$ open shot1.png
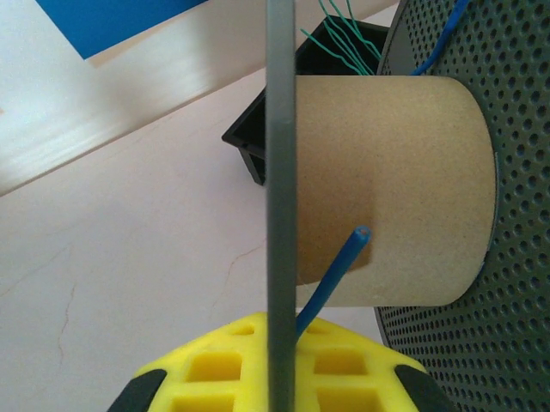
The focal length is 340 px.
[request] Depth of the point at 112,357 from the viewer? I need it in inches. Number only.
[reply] 14.6
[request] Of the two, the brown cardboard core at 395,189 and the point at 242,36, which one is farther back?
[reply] point at 242,36
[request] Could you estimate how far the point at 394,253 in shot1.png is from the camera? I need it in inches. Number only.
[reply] 3.8
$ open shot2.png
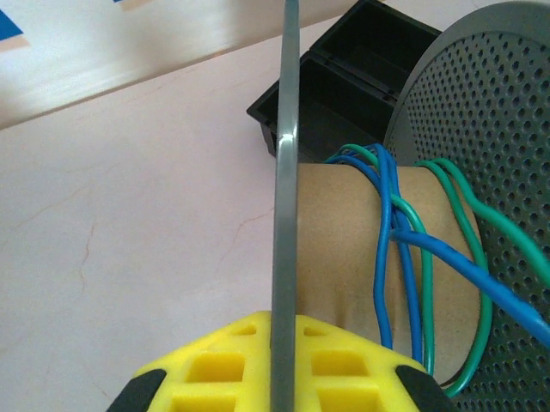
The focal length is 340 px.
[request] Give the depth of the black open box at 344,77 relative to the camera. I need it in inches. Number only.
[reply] 16.4
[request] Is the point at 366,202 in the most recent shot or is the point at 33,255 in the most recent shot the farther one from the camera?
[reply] point at 33,255 in the most recent shot
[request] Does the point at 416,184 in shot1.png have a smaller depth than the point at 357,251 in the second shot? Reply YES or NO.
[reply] YES
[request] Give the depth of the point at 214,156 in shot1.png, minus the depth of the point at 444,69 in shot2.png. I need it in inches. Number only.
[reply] 13.9
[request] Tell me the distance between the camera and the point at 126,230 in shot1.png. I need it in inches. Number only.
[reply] 17.8
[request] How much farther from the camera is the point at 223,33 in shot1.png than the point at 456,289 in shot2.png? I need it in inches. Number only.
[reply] 15.1
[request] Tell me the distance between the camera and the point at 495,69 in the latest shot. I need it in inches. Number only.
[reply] 4.1
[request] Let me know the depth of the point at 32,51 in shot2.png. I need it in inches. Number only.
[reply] 18.0
